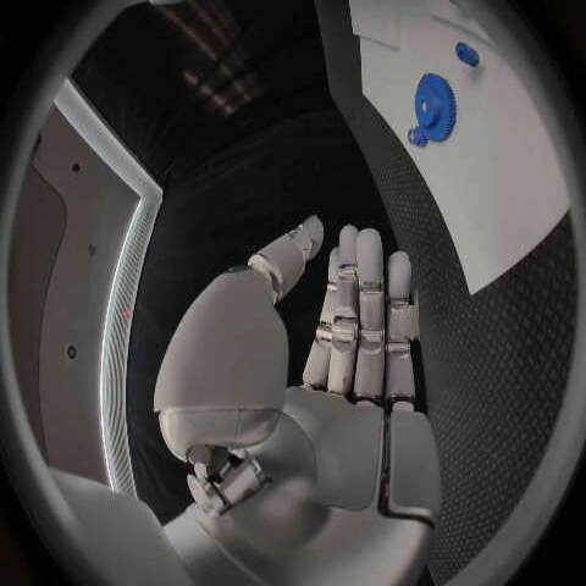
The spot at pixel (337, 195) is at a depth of 31.0 in.
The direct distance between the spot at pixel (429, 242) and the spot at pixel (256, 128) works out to 55.1 in.
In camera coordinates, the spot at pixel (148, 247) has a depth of 49.1 in.
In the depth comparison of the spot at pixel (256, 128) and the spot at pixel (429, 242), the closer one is the spot at pixel (429, 242).
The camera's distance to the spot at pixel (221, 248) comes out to 36.6 in.
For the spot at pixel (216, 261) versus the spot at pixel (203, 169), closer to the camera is the spot at pixel (216, 261).
